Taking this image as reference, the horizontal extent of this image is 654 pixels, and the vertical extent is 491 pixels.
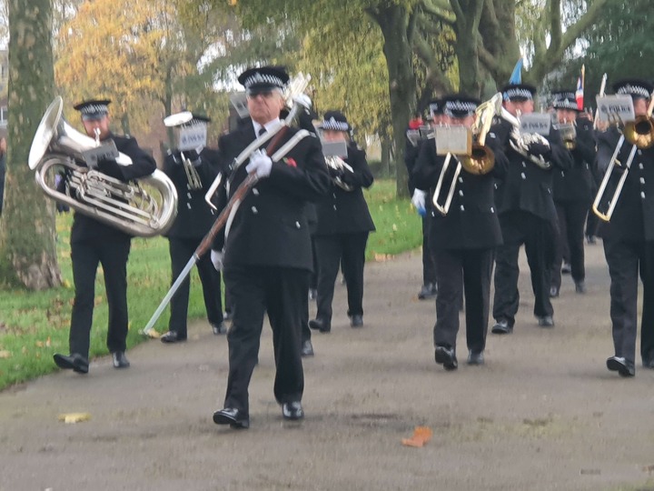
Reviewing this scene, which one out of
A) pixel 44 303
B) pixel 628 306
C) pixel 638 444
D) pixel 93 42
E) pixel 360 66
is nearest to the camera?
pixel 638 444

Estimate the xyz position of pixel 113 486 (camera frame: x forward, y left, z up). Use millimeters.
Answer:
(6875, 959, -1081)

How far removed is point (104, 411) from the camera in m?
8.95

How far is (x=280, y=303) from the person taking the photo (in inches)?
333

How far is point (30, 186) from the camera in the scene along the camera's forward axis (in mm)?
16406

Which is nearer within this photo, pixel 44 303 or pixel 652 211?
pixel 652 211

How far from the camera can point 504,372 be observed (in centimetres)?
1022

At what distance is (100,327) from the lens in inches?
511

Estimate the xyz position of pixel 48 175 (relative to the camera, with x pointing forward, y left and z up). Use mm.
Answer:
(10523, 1910, 483)

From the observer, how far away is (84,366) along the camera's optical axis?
10461 mm

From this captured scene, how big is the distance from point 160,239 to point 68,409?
1772cm

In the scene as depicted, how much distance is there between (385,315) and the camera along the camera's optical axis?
44.8ft

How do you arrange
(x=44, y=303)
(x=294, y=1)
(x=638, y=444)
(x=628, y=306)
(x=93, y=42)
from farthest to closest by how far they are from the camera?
(x=93, y=42), (x=294, y=1), (x=44, y=303), (x=628, y=306), (x=638, y=444)

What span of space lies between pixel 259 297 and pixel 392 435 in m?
1.07

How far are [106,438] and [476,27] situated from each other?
22260 mm

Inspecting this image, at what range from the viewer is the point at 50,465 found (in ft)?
24.3

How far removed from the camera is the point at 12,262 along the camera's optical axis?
16.3 m

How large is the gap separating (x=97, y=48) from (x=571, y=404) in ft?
145

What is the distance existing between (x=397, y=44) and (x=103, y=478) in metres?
26.3

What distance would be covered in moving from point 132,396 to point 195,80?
42.7m

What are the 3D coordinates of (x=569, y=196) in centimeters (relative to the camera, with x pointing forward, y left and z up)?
(1504, -238, 48)

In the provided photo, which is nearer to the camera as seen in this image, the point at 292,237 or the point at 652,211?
the point at 292,237
